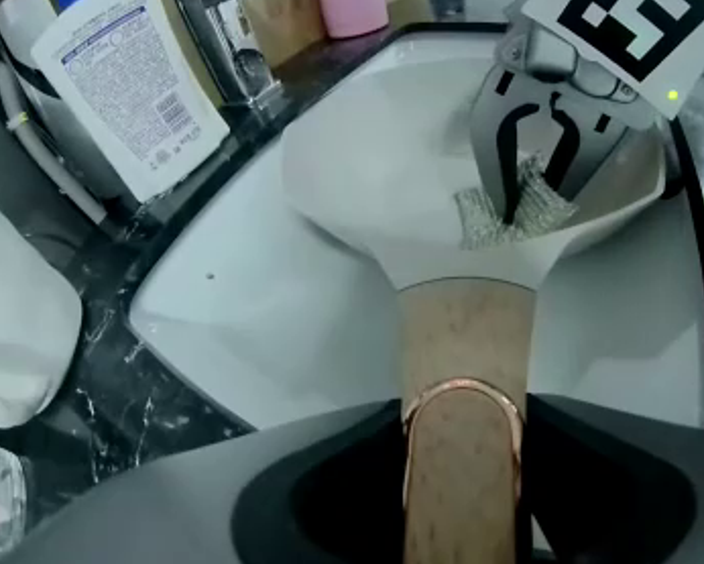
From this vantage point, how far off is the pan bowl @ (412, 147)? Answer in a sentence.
That's 0.278 m.
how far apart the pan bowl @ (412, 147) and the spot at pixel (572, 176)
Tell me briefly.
Roughly 0.159 m in a straight line.
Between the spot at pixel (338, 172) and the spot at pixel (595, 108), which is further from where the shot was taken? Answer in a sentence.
It would be the spot at pixel (338, 172).
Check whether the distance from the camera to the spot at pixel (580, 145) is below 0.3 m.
yep
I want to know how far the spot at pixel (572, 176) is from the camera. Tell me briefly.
0.160 m or so.
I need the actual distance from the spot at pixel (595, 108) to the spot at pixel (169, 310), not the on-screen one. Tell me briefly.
approx 0.313 m
